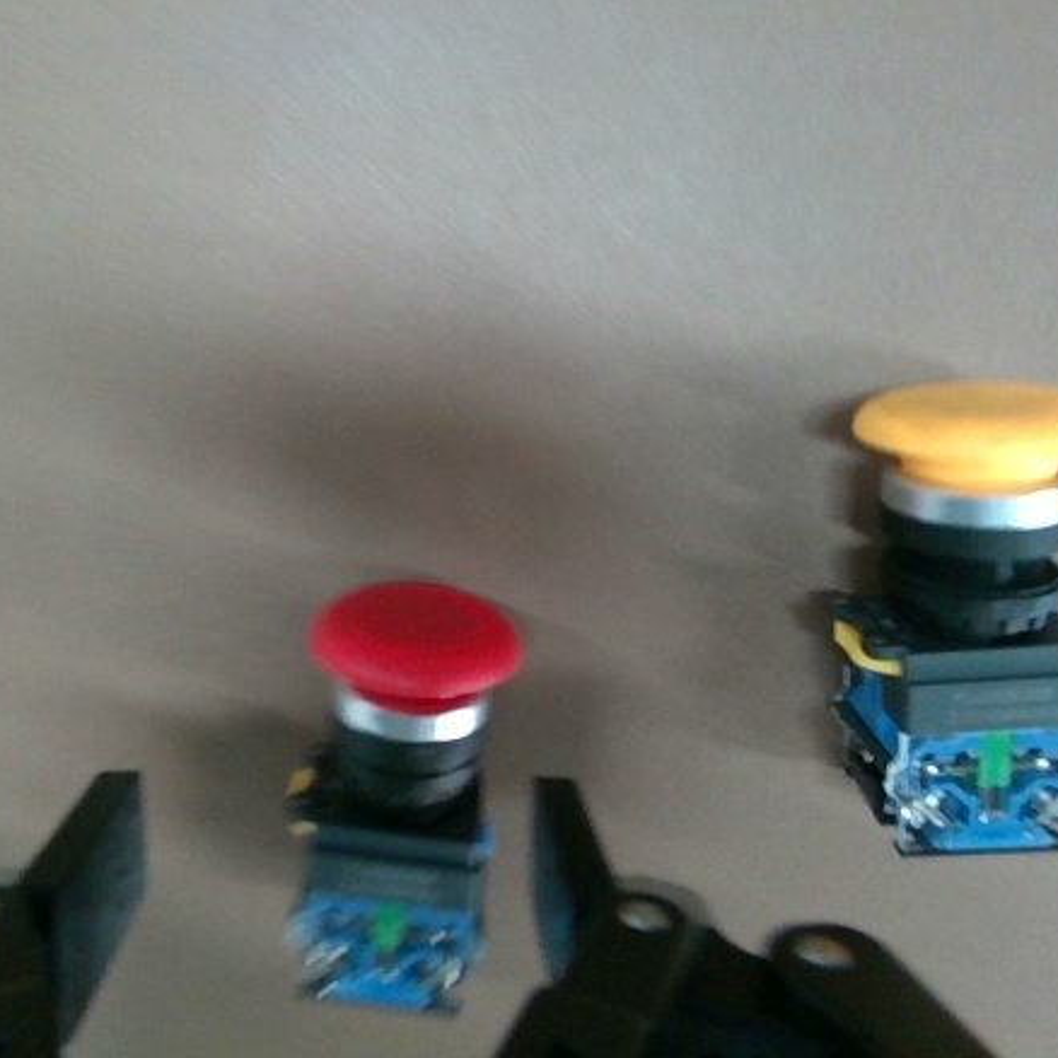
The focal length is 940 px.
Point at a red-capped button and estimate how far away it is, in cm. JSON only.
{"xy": [416, 646], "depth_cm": 16.9}
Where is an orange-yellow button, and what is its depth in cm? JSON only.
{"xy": [960, 436], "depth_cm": 15.1}
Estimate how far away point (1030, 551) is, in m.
0.151
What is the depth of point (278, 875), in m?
0.209
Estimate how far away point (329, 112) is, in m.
0.173
